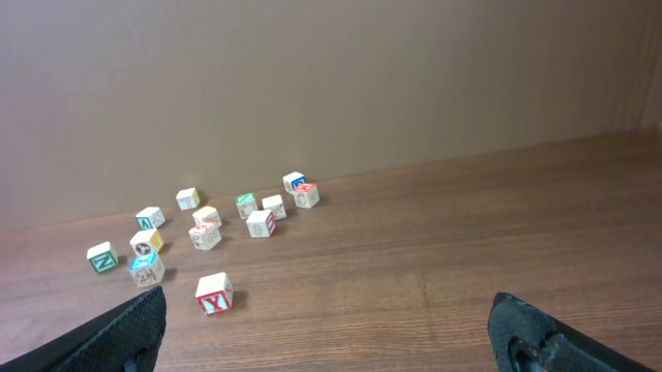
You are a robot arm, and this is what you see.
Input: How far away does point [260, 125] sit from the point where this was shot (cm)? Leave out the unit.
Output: 60.3
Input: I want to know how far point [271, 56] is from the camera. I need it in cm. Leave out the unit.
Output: 55.0
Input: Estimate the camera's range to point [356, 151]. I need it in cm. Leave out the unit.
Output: 62.1
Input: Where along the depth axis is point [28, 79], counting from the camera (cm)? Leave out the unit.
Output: 57.2
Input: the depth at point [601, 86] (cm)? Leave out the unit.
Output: 55.8
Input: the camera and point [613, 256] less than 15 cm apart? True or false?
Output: False
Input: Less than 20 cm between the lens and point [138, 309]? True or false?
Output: True
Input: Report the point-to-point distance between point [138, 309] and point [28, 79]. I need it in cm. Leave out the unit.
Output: 71.1
